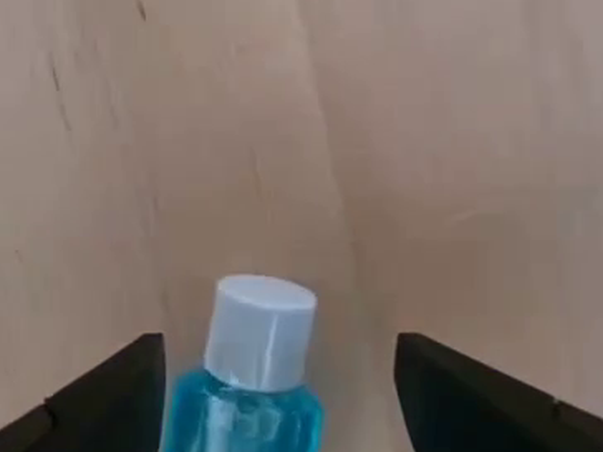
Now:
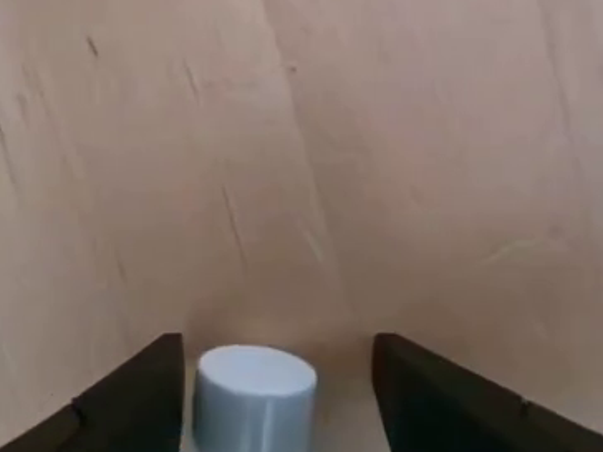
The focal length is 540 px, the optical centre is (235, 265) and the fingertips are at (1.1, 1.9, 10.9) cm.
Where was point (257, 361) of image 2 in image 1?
[266, 287]
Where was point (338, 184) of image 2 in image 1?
[347, 147]
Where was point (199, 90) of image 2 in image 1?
[233, 53]
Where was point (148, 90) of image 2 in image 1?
[188, 51]
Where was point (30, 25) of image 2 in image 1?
out of view
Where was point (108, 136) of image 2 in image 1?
[151, 90]
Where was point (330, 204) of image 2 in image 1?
[340, 164]
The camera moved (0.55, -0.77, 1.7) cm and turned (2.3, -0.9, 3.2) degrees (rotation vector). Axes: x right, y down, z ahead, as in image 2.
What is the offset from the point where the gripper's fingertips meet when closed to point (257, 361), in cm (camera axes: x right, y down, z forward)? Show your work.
In image 1: (266, 287)
Lens distortion: small
Without the rotation = (266, 287) rotated by (-2.3, 0.9, -3.2) degrees = (276, 307)
Parallax in y = 307 − 361 = -54 px
Pixels from centre = 307 − 265 = 42 px
Depth = (focal length × move down − pixels from centre × move ahead) / parallax = (540 × (-0.77) − 42 × 1.7) / (-54) = (-415.8 − 71.4) / (-54) = -487.2 / (-54) = 9.0 cm
Right of the camera = (x − centre x) × depth / focal length = (257 − 235) × 9.0 / 540 = 0.4 cm
Down from the camera = (y − centre y) × depth / focal length = (361 − 265) × 9.0 / 540 = 1.6 cm
From the fingertips = (right, down, depth) − fingertips = (0.4, 1.6, 9.0) − (1.1, 1.9, 10.9) = (-0.7, -0.3, -1.9) cm
Between the fingers? yes
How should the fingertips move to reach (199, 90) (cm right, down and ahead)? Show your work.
In image 1: (233, 53)
Lens distortion: small
Without the rotation = (233, 53) rotated by (-2.3, 0.9, -3.2) degrees = (230, 78)
Parallax in x = 230 − 199 = 31 px
Pixels from centre = 230 − 235 = -5 px
Depth = (focal length × move right − pixels from centre × move ahead) / parallax = (540 × 0.55 − (-5) × 1.7) / 31 = (297 − (-8.5)) / 31 = 305.5 / 31 = 9.9 cm
Right of the camera = (x − centre x) × depth / focal length = (199 − 235) × 9.9 / 540 = -0.7 cm
Down from the camera = (y − centre y) × depth / focal length = (90 − 265) × 9.9 / 540 = -3.2 cm
From the fingertips = (right, down, depth) − fingertips = (-0.7, -3.2, 9.9) − (1.1, 1.9, 10.9) = (-1.8, -5.1, -1.0) cm
Between the fingers? no
